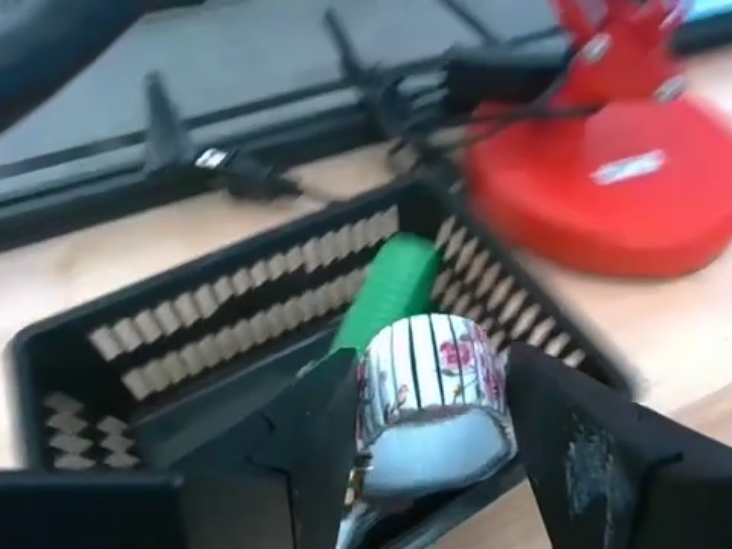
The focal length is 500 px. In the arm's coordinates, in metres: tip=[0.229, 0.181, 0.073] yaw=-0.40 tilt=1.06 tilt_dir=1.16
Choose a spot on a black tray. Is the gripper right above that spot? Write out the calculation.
Black tray: at (84, 357)
Going straight down, the gripper lands at: (437, 365)
Offset right in the image ≈ -0.111 m
Offset up in the image ≈ 0.029 m
Image right, in the arm's axes = (cos(yaw), sin(yaw)) = (cos(-0.40), sin(-0.40)) = (0.921, -0.389)
Image up, in the arm's axes = (-sin(yaw), cos(yaw)) = (0.389, 0.921)
Move = offset right × image right + offset up × image up = -0.111 × (0.921, -0.389) + 0.029 × (0.389, 0.921) = (-0.091, 0.070) m
Target = tip + move = (0.229, 0.181) + (-0.091, 0.070) = (0.138, 0.251) m
Distance to move = √((-0.091)² + 0.070²) = 0.115 m
Lined up (within 0.02 m)? 0.115 ≥ 0.02, so no
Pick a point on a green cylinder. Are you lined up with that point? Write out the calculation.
Green cylinder: at (389, 288)
Going straight down, the gripper lands at: (437, 365)
Offset right in the image ≈ -0.011 m
Offset up in the image ≈ 0.053 m
Image right, in the arm's axes = (cos(yaw), sin(yaw)) = (cos(-0.40), sin(-0.40)) = (0.921, -0.389)
Image up, in the arm's axes = (-sin(yaw), cos(yaw)) = (0.389, 0.921)
Move = offset right × image right + offset up × image up = -0.011 × (0.921, -0.389) + 0.053 × (0.389, 0.921) = (0.010, 0.053) m
Target = tip + move = (0.229, 0.181) + (0.010, 0.053) = (0.239, 0.234) m
Distance to move = √(0.010² + 0.053²) = 0.054 m
Lined up (within 0.02 m)? 0.054 ≥ 0.02, so no
